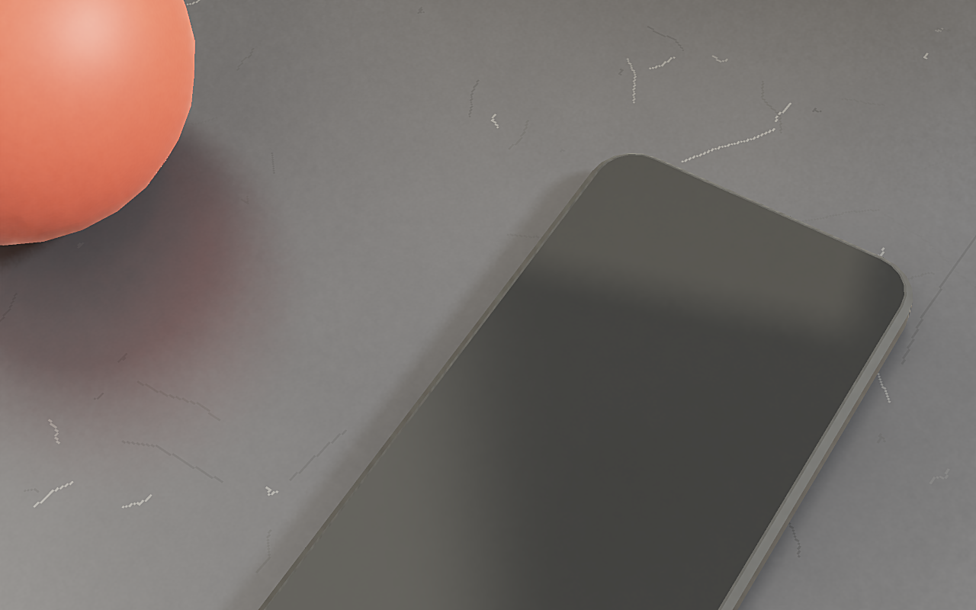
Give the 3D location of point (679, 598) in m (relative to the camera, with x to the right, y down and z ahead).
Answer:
(0.035, 0.053, 0.307)

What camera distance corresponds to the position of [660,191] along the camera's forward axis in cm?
36.2

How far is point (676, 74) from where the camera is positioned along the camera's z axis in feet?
1.287

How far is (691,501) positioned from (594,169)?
8.4cm

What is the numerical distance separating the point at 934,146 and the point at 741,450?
96mm

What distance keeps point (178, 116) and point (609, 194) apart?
0.092 m

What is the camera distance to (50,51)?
1.053 feet

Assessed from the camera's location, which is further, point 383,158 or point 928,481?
point 383,158

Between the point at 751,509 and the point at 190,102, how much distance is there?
145mm

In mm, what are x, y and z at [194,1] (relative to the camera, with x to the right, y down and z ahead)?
(-71, -74, 413)

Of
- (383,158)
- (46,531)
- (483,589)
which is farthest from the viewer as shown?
(383,158)

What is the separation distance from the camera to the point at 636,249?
1.159ft

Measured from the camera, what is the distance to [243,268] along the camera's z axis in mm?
365

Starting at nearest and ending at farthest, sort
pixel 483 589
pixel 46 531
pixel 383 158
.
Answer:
pixel 483 589 → pixel 46 531 → pixel 383 158

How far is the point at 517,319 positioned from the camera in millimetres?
344

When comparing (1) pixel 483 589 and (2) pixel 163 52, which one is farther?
(2) pixel 163 52

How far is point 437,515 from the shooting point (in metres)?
0.319

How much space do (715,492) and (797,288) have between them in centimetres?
5.1

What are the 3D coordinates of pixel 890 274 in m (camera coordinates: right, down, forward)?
(0.082, -0.006, 0.347)

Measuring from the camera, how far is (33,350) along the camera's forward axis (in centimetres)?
35.5

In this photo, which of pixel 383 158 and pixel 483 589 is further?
pixel 383 158

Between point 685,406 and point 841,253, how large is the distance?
0.050m

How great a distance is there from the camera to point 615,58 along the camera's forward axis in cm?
39.6
